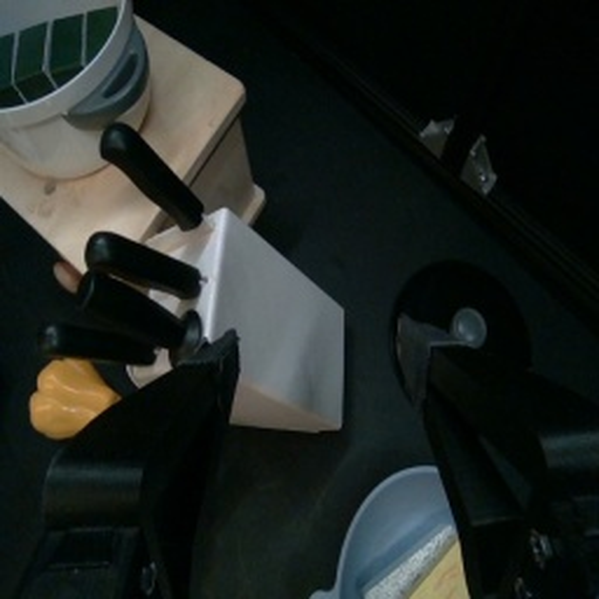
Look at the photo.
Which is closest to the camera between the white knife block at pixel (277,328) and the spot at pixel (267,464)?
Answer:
The white knife block at pixel (277,328)
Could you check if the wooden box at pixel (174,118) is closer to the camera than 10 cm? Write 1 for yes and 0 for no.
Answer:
0
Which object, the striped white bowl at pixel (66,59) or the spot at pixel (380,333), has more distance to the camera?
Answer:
The spot at pixel (380,333)
